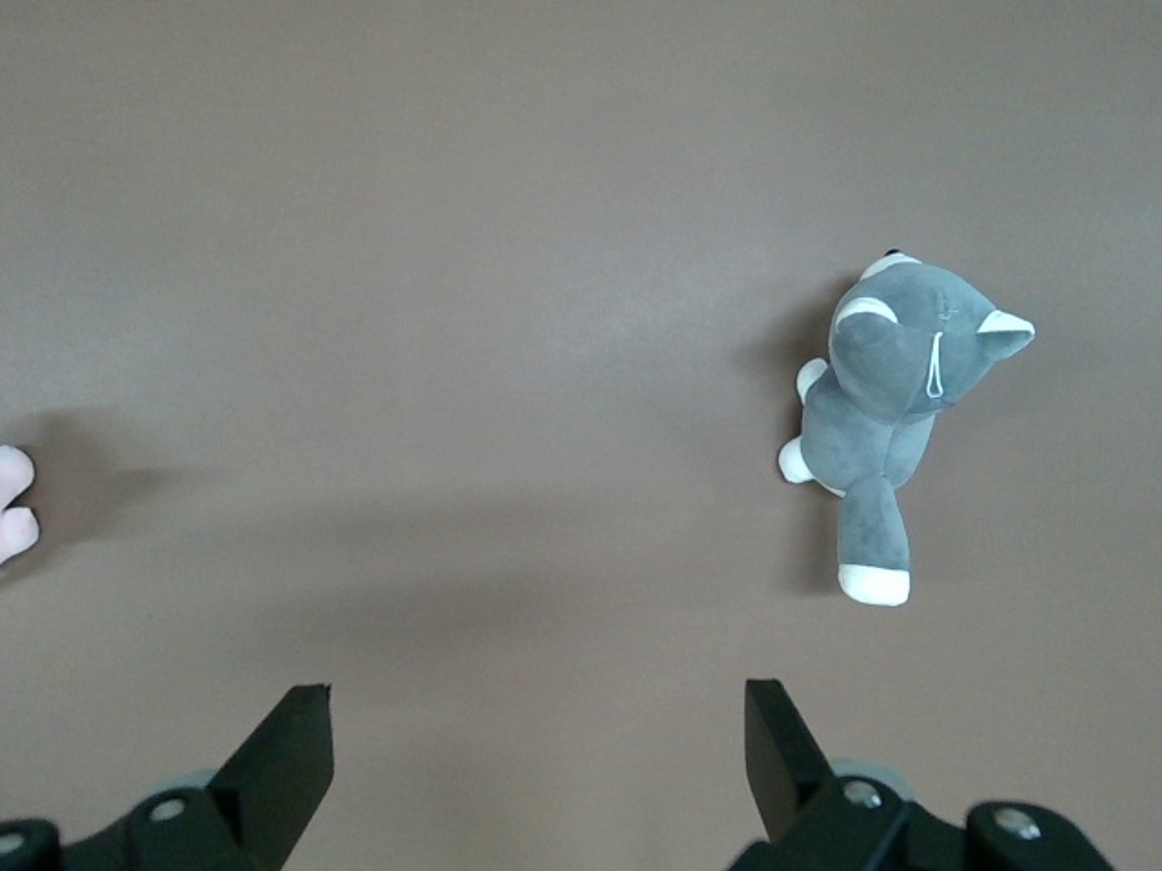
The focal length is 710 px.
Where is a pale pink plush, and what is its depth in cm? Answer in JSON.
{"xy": [11, 518], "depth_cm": 60.4}
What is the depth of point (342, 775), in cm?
65.3
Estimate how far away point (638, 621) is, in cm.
64.8
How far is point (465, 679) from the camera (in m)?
0.649
